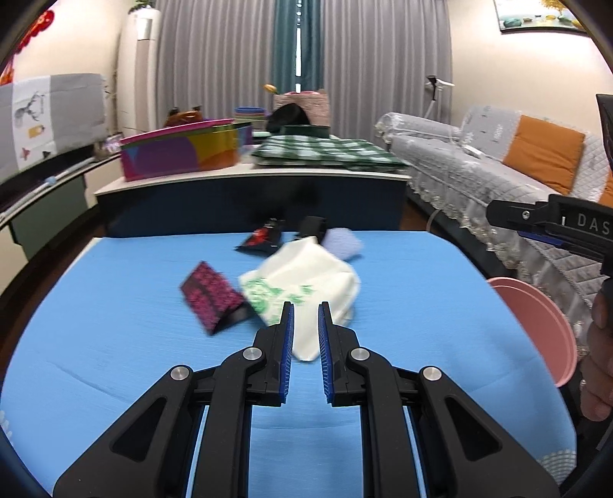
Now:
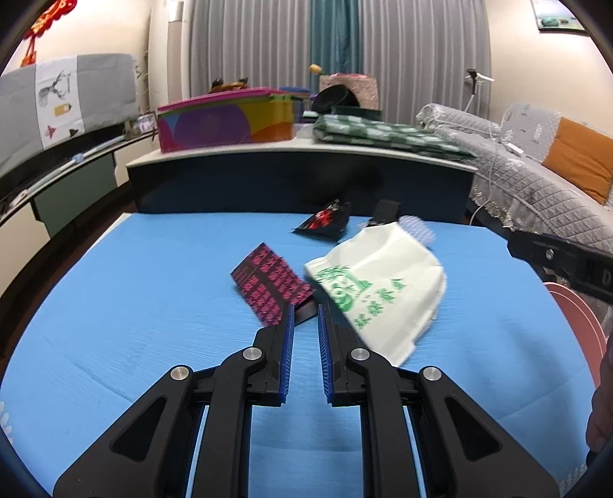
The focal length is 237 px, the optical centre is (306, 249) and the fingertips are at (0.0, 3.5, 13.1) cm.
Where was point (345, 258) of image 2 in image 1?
[266, 269]
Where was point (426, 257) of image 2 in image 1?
[336, 265]
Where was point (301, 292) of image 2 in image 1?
[233, 300]
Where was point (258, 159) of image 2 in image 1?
[204, 186]
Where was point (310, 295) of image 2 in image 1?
[242, 302]
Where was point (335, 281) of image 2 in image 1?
[253, 289]
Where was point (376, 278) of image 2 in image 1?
[287, 285]
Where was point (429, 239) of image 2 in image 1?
[357, 248]
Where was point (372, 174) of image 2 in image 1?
[309, 191]
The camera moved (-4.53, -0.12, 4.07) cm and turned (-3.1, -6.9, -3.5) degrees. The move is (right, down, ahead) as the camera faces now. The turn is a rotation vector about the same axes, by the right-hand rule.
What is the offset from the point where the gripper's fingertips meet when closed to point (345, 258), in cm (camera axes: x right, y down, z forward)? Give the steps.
Same point in image 1: (266, 269)
Lens distortion: small
Corrected for the turn = (266, 269) rotated by (3.1, 6.9, 3.5) degrees = (294, 254)
Disparity in x = 294 - 345 = -51 px
Pixels from centre = 294 - 306 = -12 px
Depth = (focal length · move right - pixels from centre · move ahead) / disparity = (237 · (-4.53) - (-12) · 4.07) / (-51) = (-1073.61 - (-48.84)) / (-51) = -1024.77 / (-51) = 20.1 cm
Right of the camera = (x - centre x) · depth / focal length = (345 - 306) · 20.1 / 237 = 3.3 cm
Down from the camera = (y - centre y) · depth / focal length = (258 - 249) · 20.1 / 237 = 0.8 cm
Offset = (right, down, depth) - fingertips = (3.3, 0.8, 20.1) - (0.0, 3.5, 13.1) = (3.3, -2.7, 7.0) cm
Would the fingertips close on that exact spot? no
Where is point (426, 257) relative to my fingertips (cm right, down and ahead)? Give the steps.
Same point in image 1: (336, 265)
Lens distortion: too large to triangulate
Depth by eye ≈ 18.0 cm
Right of the camera ≈ 10.1 cm
Down from the camera ≈ 0.6 cm
Offset = (right, down, depth) - fingertips = (10.1, 0.6, 18.0) - (0.0, 3.5, 13.1) = (10.1, -2.9, 4.9) cm
Would the fingertips close on that exact spot? no
